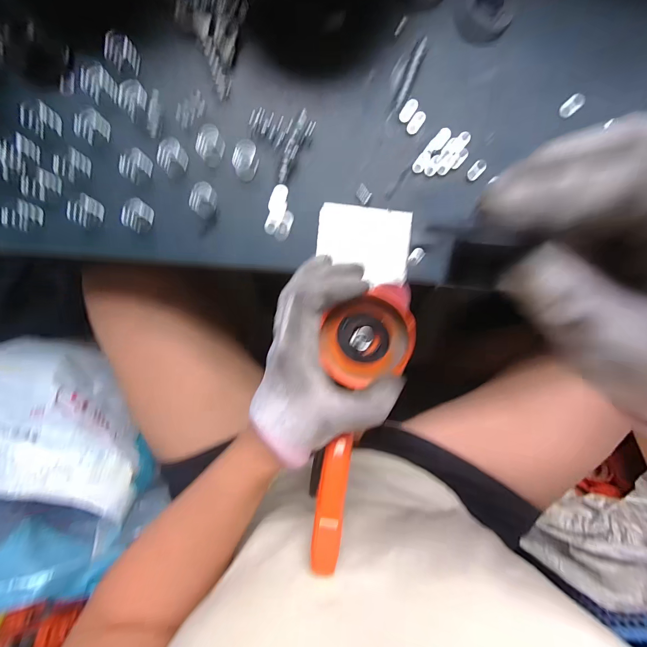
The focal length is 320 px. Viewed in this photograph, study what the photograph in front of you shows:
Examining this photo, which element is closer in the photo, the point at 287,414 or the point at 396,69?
the point at 287,414

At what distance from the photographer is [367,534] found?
25.6 centimetres

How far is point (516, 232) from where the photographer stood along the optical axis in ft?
0.35

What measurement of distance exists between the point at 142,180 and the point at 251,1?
0.543ft

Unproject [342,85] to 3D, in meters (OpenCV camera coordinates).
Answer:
(0.016, -0.199, 0.271)

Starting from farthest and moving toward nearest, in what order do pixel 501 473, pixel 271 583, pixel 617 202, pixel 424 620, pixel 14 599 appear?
pixel 501 473, pixel 14 599, pixel 271 583, pixel 424 620, pixel 617 202

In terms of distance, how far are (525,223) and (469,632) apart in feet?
0.72

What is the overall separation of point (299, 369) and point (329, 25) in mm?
279

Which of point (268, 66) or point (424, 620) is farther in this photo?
point (268, 66)

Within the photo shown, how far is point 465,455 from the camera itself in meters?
0.40

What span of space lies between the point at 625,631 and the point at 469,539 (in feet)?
1.06

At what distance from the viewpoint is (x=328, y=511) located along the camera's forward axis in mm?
227

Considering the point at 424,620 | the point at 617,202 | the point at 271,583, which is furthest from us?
the point at 271,583

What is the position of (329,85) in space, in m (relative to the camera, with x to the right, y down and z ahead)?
(0.005, -0.198, 0.270)

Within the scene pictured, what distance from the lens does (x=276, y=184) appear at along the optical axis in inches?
10.57

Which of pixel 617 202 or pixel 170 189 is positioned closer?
pixel 617 202

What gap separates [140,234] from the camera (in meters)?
0.26

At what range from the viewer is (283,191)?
268mm

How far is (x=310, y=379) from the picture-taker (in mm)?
214

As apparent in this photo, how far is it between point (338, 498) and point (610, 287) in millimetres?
202

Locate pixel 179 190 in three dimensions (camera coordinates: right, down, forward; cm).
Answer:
(-11.8, -11.0, 26.7)

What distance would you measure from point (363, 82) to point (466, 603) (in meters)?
0.38

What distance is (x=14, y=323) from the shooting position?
66.9 centimetres
